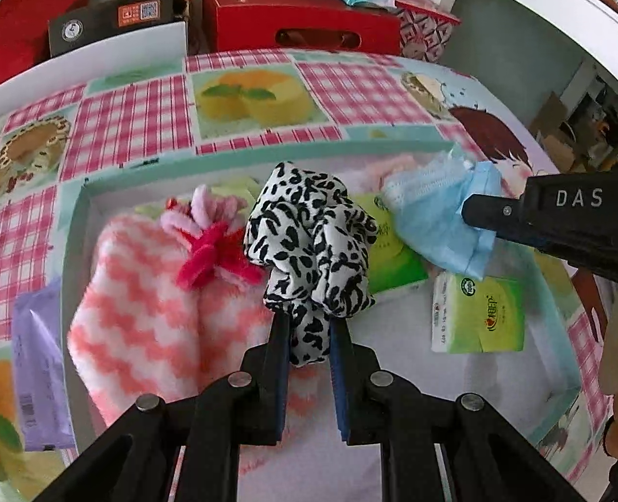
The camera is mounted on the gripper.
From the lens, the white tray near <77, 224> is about 5.4 inches away.
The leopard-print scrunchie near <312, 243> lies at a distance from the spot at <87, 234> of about 5.5 inches.
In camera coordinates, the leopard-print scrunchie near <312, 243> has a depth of 4.5 inches.
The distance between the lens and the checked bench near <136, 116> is 8.6 inches.
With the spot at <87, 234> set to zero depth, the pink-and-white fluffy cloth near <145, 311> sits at -1.4 inches.
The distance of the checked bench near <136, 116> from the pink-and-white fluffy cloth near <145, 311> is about 8.0 inches.
